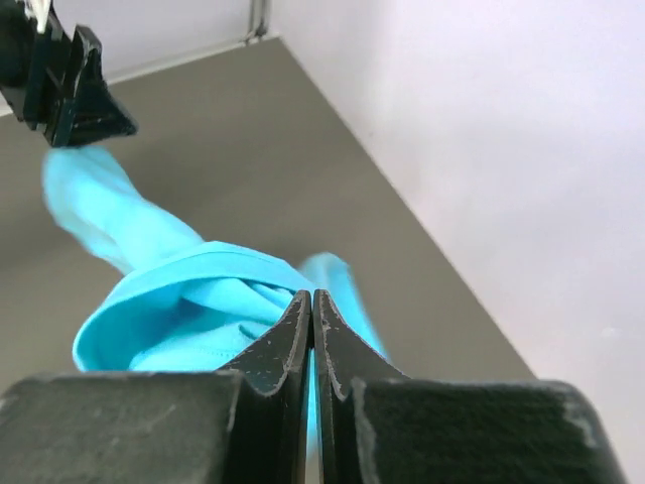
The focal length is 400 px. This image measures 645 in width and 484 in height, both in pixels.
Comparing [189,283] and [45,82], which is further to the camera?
[45,82]

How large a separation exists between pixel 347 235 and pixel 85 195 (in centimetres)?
40.3

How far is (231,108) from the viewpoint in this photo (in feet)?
2.230

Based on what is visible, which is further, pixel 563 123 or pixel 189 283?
pixel 563 123

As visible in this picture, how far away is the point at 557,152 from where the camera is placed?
429 mm

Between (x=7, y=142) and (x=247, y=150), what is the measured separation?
34.4 cm

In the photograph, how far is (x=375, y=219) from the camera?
2.182 ft

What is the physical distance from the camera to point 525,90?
427mm

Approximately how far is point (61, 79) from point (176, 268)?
8.58 inches

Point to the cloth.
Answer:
(190, 303)

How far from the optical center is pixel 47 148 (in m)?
0.576

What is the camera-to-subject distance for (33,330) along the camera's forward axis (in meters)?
0.485

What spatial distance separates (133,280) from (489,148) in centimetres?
45.5

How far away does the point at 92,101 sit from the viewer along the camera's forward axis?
329 millimetres

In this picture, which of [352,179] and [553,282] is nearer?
[553,282]

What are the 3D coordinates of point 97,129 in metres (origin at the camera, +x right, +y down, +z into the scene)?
(-0.203, -0.105, 0.353)

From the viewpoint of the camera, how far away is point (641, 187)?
1.243ft

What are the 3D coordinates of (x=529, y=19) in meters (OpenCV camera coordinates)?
(0.208, -0.226, 0.391)
